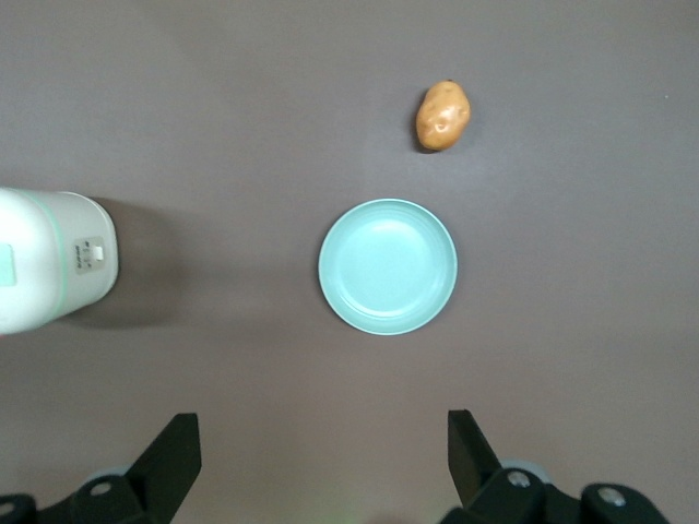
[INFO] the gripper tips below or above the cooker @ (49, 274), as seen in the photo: Below.
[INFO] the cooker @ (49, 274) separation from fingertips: 442 mm.
